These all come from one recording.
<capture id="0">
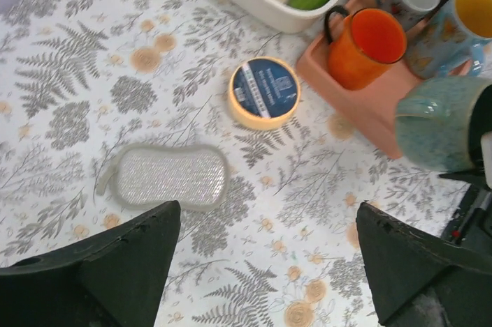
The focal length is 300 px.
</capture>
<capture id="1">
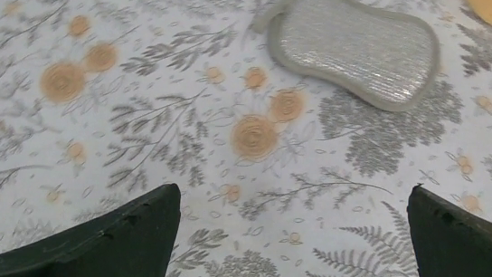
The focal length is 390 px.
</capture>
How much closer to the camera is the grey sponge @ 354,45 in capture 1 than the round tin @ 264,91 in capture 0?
81 millimetres
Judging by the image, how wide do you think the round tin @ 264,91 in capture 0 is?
106 millimetres
